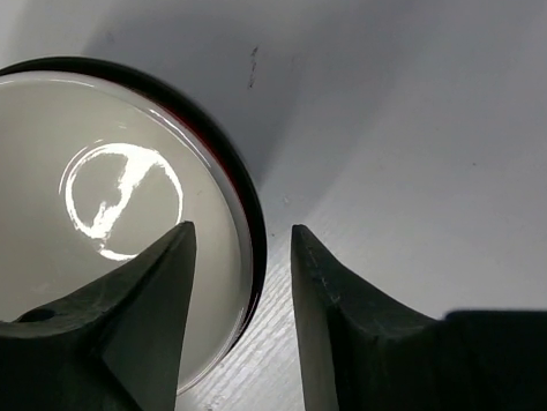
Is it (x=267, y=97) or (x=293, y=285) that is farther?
(x=267, y=97)

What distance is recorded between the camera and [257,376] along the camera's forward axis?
0.793 ft

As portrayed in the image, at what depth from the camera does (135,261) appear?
108 millimetres

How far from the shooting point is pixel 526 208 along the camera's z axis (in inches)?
8.29

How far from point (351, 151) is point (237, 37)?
0.071 metres

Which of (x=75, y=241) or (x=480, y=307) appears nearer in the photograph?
(x=75, y=241)

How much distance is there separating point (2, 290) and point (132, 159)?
7.0 centimetres

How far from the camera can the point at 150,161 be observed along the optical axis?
0.191m

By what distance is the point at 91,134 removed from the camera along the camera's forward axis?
17.6cm

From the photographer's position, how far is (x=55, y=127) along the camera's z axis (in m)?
0.162

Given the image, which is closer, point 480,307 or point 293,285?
point 293,285

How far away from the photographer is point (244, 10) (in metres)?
0.188

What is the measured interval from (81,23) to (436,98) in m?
0.159

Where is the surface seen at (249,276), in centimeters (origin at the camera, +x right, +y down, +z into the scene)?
(-0.8, 2.2, 14.4)

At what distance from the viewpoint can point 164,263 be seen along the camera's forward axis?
10.7 cm

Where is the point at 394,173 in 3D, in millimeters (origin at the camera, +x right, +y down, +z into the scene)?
(55, -15, 207)

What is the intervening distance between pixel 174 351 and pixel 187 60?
0.128 meters

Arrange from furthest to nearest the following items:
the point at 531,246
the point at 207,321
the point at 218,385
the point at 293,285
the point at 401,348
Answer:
1. the point at 218,385
2. the point at 531,246
3. the point at 207,321
4. the point at 293,285
5. the point at 401,348

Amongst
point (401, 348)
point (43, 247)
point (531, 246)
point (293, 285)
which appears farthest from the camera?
point (531, 246)

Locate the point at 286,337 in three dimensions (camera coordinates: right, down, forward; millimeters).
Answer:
(7, 67, 234)

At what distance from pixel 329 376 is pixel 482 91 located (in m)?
0.168

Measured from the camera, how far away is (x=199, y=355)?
0.505 feet

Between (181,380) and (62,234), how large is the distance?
0.277 feet
